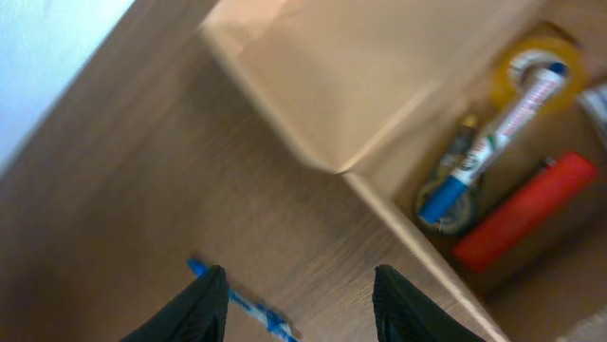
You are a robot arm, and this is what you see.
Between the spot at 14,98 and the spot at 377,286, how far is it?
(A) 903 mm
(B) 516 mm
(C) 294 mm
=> B
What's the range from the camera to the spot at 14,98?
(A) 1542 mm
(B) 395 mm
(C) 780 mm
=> B
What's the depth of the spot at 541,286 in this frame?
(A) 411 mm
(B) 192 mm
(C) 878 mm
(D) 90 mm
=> B
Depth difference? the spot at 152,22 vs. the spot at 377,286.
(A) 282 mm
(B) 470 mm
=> A
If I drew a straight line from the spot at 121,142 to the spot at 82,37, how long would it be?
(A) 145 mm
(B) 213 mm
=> A
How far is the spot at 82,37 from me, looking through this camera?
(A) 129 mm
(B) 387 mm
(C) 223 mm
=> B
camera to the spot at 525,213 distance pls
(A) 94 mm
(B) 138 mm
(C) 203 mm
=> C
